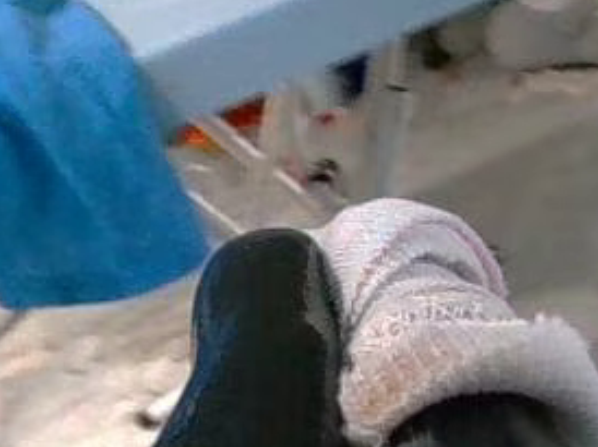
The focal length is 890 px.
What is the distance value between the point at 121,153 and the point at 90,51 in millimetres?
61

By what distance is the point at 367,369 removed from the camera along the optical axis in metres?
0.066

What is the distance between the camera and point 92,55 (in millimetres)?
442

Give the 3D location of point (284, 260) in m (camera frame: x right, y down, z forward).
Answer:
(-0.001, 0.003, 0.081)

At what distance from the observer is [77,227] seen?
0.434 metres

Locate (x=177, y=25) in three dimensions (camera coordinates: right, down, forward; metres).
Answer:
(-0.065, -0.107, 0.476)

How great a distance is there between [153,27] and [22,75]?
0.283 feet

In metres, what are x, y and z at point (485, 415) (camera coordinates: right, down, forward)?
(0.013, 0.014, 0.063)

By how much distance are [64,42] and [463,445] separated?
1.427ft

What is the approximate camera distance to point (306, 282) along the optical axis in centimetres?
7.8

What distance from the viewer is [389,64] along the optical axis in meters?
0.747

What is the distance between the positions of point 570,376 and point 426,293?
14 mm

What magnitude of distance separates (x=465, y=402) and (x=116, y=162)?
0.376 m

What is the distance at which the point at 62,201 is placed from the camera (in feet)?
1.417

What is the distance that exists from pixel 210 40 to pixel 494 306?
404 millimetres

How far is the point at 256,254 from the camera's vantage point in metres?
0.083

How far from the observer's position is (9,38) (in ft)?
1.473

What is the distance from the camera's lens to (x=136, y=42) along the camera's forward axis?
471mm
